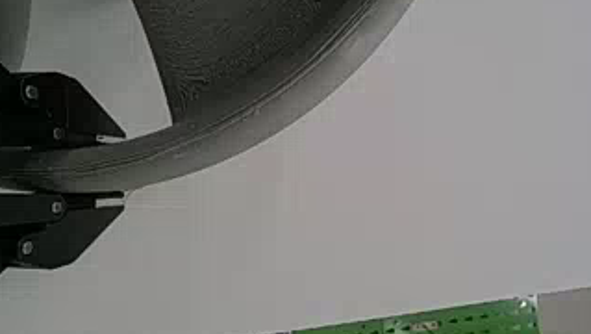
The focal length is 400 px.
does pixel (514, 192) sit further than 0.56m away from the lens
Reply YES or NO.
NO.
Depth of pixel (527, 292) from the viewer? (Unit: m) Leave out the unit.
0.311
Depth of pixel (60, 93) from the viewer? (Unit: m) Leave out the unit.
0.119
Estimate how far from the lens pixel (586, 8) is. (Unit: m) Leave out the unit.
0.300
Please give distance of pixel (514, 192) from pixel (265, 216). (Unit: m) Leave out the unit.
0.189
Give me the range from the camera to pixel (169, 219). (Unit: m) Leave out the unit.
0.294
